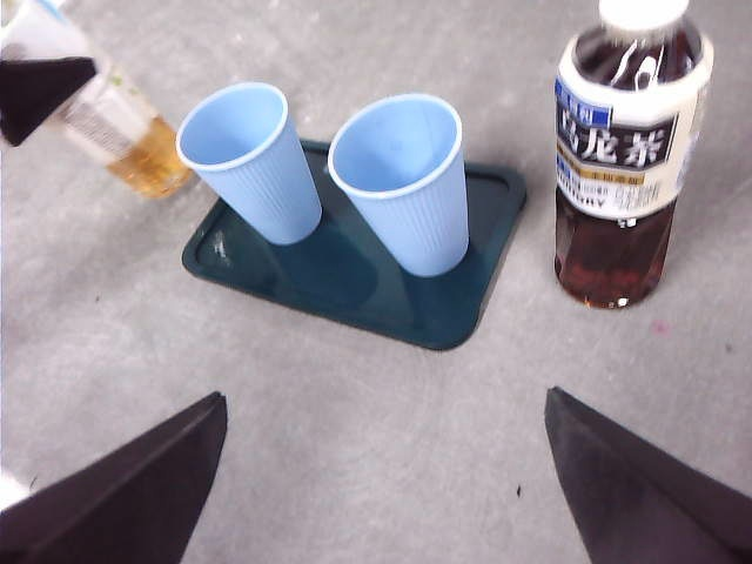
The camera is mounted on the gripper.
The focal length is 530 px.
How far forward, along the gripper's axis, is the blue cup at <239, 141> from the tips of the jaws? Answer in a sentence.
The gripper's remaining advance to be level with the blue cup at <239, 141> is 32.0 centimeters.
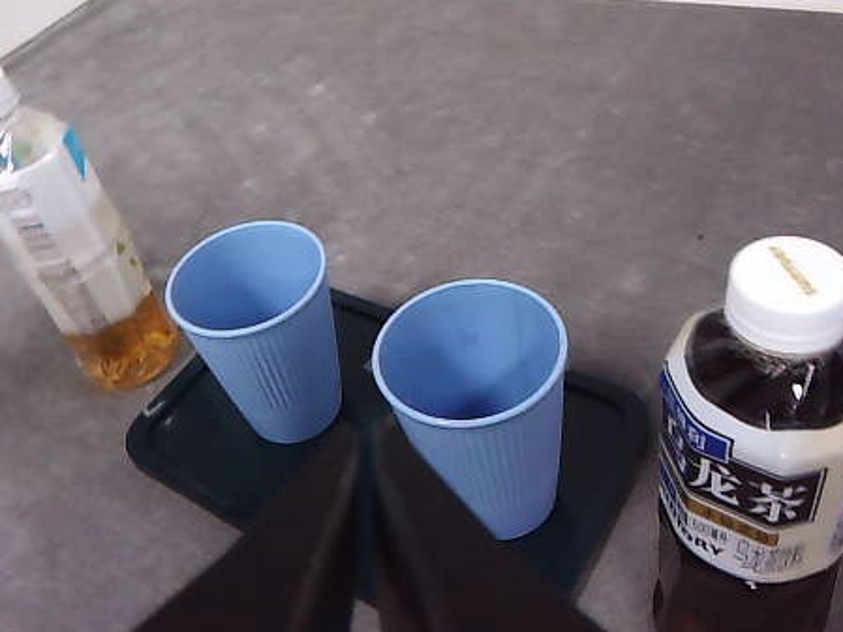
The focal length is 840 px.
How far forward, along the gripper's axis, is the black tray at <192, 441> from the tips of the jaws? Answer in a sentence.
The gripper's remaining advance to be level with the black tray at <192, 441> is 31.4 centimeters.
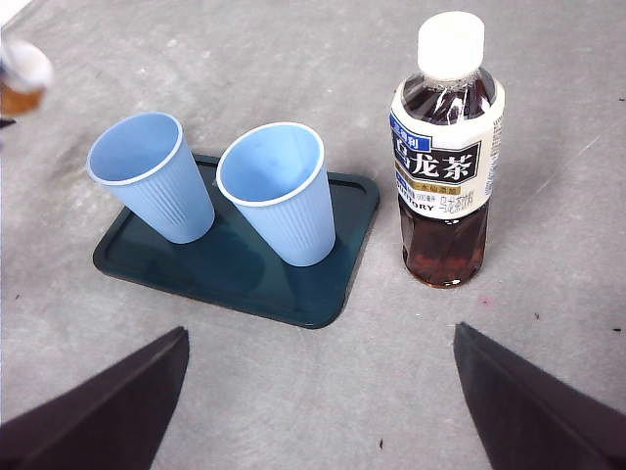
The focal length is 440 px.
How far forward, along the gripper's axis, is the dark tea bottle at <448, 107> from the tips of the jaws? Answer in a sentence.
The gripper's remaining advance to be level with the dark tea bottle at <448, 107> is 12.6 centimeters.
